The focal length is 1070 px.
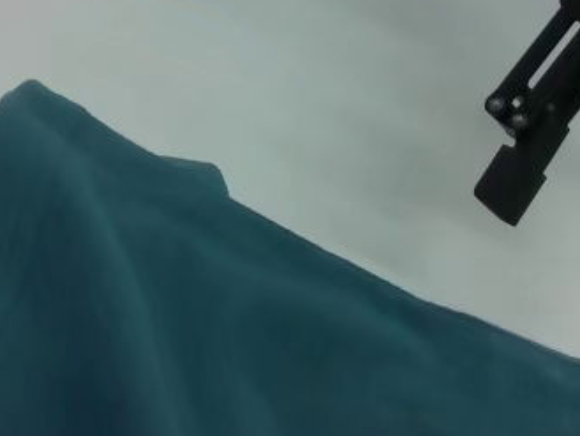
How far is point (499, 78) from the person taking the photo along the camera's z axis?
0.545m

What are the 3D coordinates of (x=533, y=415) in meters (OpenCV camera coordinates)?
(0.074, 0.060, 0.340)

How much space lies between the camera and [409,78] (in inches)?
20.38

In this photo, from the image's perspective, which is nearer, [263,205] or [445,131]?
[263,205]

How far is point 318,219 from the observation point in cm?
40.8

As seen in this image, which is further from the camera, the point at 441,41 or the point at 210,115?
the point at 441,41

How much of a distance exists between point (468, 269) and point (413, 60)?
152mm

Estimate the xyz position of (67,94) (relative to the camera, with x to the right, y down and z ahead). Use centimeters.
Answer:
(-8.8, -4.9, 42.1)

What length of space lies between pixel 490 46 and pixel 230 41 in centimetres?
15.3

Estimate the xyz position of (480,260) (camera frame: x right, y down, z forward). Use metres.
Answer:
(0.073, 0.016, 0.420)

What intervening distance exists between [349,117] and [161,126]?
3.66 inches

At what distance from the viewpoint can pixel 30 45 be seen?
44.0 centimetres

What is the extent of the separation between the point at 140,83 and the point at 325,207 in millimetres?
96

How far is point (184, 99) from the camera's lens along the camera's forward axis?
17.43 inches

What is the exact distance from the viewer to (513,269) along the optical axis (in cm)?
42.3

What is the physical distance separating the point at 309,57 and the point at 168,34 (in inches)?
2.69

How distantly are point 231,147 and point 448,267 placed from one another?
96 mm

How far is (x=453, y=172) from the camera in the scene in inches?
18.32

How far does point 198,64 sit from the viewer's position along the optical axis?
0.469 meters

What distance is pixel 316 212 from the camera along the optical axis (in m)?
0.411

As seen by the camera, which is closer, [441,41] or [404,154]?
[404,154]
